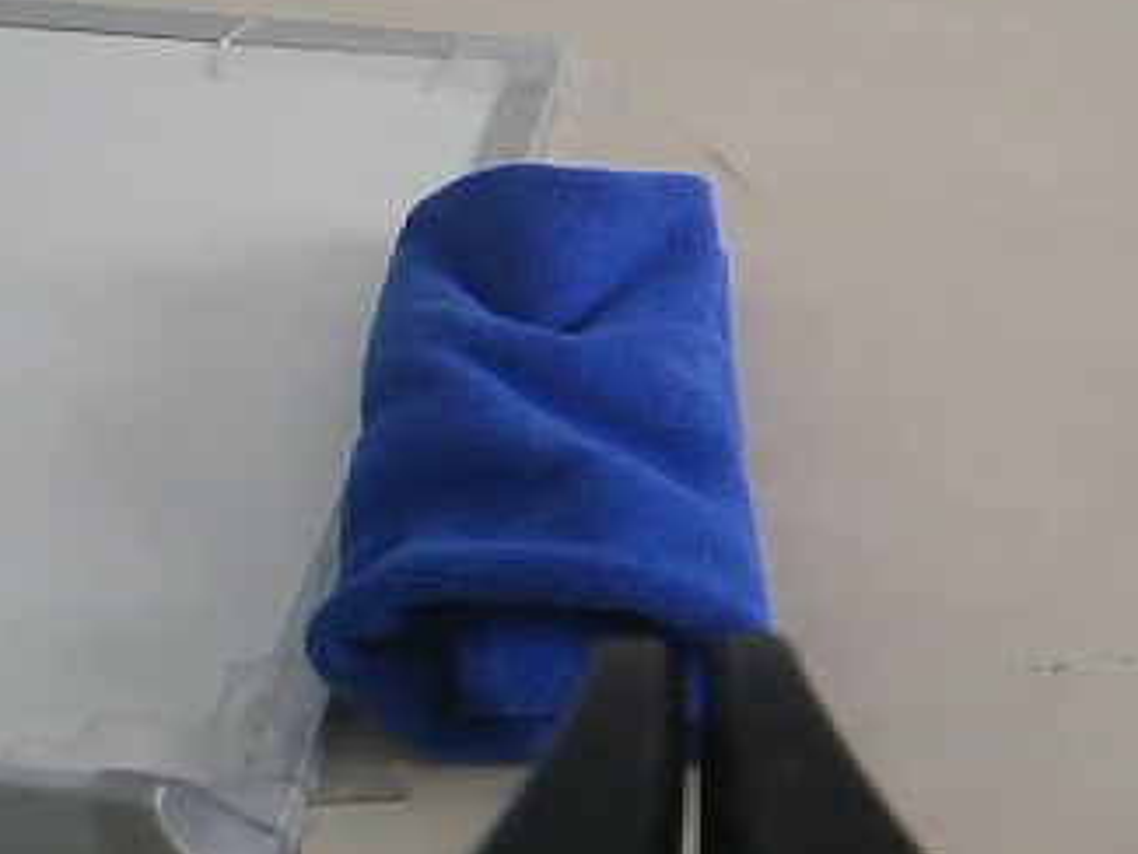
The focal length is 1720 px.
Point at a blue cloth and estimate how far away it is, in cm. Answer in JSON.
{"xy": [547, 474], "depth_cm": 30.5}
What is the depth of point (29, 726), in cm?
32.7
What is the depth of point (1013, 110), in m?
0.511
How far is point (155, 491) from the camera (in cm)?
37.6
